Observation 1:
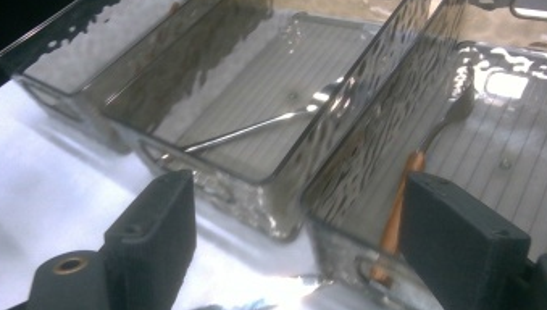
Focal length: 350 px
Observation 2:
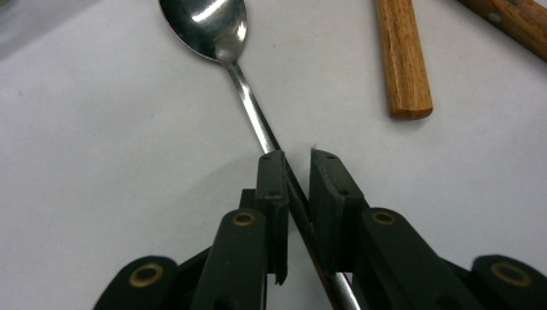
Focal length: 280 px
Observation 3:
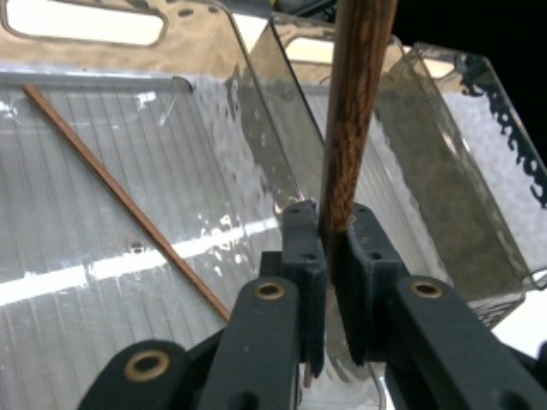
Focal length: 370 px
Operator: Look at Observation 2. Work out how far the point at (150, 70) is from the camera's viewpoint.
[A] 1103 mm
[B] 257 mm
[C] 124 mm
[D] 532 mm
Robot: C
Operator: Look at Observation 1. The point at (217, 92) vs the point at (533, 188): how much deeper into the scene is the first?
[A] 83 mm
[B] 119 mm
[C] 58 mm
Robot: B
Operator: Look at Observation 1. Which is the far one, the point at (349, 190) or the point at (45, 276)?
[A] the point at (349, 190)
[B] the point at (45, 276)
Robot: A
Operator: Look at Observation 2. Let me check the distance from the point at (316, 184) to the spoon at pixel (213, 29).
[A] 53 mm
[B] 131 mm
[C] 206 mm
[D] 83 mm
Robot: D
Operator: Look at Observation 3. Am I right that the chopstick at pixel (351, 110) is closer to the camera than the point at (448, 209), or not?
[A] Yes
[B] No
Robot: A
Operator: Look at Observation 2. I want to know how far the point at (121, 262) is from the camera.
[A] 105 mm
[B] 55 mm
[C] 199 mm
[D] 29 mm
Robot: A
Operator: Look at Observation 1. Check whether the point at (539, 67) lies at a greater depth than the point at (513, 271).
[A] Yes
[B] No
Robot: A
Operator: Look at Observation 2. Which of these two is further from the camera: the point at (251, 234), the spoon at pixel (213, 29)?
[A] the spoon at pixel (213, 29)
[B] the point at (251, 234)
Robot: A
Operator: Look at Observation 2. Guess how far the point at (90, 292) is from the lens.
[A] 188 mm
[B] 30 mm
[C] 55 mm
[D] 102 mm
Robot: D
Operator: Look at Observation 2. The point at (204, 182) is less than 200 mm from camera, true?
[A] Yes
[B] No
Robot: A
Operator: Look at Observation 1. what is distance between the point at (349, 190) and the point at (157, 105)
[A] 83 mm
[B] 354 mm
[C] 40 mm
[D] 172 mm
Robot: D
